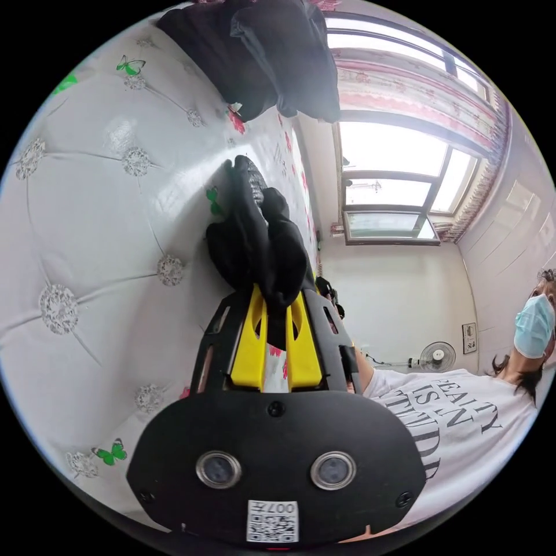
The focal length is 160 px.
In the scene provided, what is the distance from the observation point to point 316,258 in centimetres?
199.0

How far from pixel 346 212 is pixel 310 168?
0.970 meters

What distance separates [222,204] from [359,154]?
2.097 m

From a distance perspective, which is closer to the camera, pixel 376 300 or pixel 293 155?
pixel 293 155

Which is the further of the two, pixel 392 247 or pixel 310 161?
pixel 392 247

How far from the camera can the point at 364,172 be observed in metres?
1.625

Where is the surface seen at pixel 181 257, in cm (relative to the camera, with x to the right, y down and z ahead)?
(-11.5, -3.0, 16.7)

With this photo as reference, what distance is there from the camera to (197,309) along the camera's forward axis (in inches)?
7.44

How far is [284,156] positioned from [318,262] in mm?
1732

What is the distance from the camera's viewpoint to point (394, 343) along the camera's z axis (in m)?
1.796

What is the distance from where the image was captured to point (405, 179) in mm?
1477

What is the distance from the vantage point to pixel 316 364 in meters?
0.067

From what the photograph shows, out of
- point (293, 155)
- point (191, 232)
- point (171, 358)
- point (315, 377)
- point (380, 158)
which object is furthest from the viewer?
point (380, 158)

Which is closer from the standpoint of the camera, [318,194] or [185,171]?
[185,171]

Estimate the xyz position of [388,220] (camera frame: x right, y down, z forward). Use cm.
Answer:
(168.7, -98.1, 211.2)

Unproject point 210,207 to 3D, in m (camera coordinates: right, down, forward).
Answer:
(-0.104, -0.112, 0.212)

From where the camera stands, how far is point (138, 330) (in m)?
0.110

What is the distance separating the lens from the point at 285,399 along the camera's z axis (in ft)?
0.160

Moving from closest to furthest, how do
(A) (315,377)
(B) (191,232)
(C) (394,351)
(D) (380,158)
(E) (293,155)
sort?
(A) (315,377) → (B) (191,232) → (E) (293,155) → (D) (380,158) → (C) (394,351)

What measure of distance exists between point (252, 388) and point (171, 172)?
221mm

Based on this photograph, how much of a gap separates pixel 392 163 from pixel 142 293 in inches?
95.98

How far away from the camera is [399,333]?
1.797m

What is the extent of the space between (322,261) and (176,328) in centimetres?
243.1
